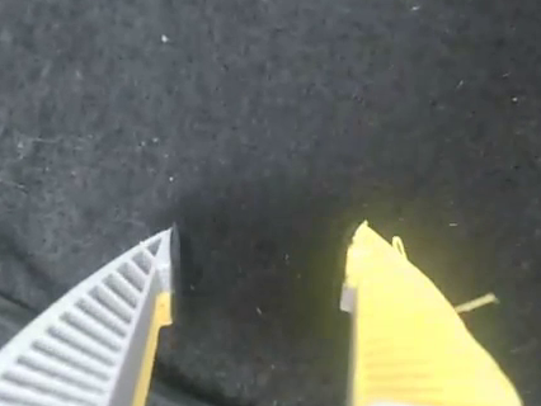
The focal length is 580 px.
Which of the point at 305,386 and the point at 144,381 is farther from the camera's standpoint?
the point at 305,386

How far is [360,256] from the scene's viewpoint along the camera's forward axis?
11.6cm

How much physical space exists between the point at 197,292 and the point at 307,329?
3.0cm

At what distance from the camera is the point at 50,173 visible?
13.5 cm

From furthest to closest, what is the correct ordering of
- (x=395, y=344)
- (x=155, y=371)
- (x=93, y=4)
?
1. (x=155, y=371)
2. (x=93, y=4)
3. (x=395, y=344)

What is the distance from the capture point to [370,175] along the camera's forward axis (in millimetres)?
141

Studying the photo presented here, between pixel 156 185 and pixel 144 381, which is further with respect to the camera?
pixel 156 185

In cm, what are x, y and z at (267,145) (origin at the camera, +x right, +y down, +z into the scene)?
(-0.1, -1.4, 13.8)

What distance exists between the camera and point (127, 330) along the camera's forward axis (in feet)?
0.32

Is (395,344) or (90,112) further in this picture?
(90,112)

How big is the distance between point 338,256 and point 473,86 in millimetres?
52

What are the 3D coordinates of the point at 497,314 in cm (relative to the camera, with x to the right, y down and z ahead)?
(5.7, 2.8, 15.3)

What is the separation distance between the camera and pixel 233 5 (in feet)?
0.42

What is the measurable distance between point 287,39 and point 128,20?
0.120 ft

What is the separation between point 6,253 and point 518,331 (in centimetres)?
13.0

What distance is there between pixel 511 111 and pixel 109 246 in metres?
0.10

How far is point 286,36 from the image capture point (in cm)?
13.2

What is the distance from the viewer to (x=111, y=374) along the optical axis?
0.09 metres

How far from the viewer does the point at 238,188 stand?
5.50 inches

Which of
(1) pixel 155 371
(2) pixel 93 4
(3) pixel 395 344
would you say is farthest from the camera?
(1) pixel 155 371

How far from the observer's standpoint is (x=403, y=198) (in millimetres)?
144

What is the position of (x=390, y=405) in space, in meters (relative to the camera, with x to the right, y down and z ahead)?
(0.016, 0.026, 0.079)

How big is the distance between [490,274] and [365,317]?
0.07 metres
